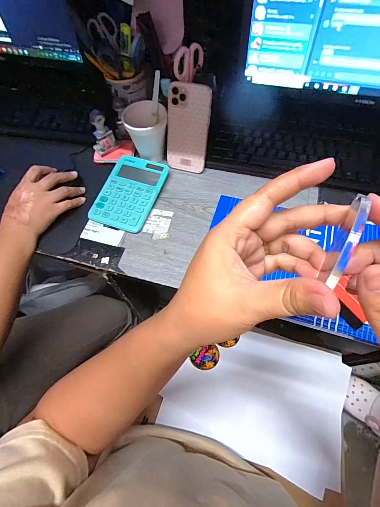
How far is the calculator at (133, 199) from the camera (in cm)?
50.7
